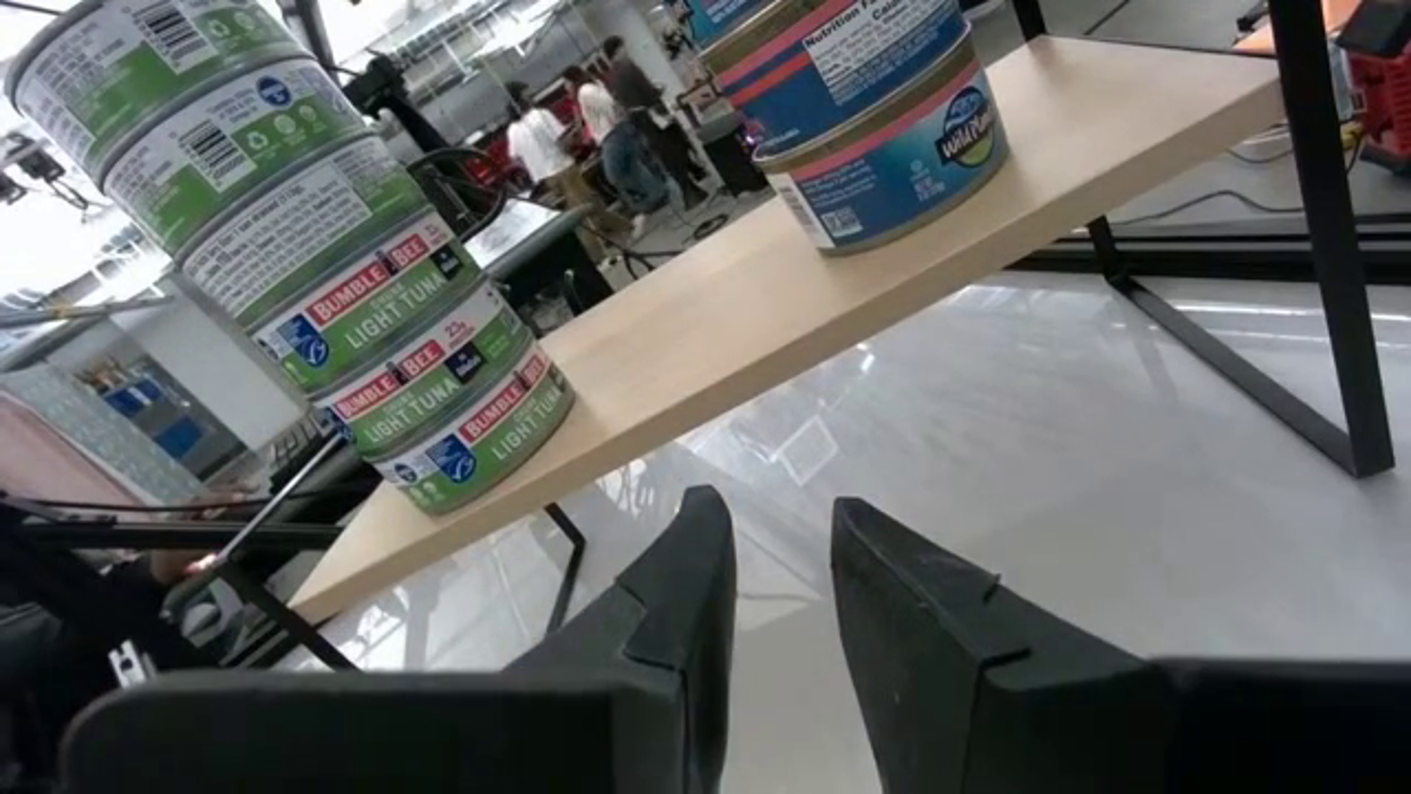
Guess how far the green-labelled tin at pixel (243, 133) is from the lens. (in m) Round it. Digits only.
0.22

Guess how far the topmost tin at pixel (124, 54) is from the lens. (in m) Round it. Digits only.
0.21

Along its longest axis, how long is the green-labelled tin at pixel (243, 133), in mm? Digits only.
78

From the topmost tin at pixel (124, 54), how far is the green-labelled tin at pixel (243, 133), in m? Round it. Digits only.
0.03

